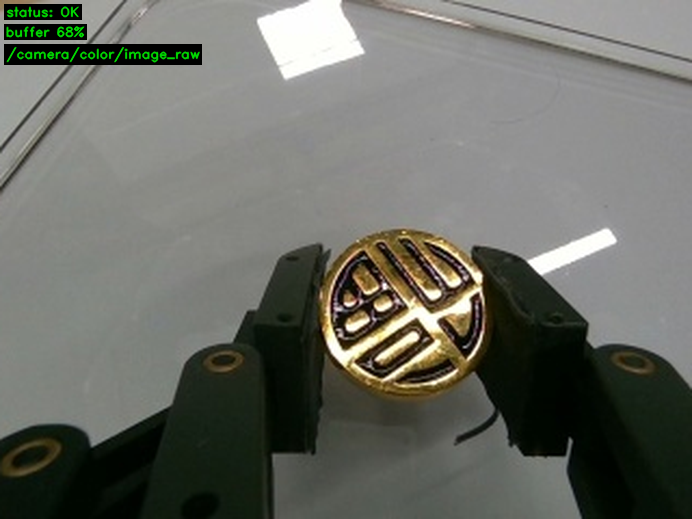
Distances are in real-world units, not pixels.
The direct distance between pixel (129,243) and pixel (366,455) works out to 89 mm.
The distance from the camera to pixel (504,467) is 111 mm.
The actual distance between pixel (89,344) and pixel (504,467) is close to 110 mm.
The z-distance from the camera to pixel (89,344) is 124 mm.
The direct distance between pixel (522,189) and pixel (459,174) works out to 20 mm.
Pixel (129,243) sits 137 mm from the camera.
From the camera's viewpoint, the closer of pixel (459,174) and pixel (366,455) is pixel (366,455).
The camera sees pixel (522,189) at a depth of 143 mm.
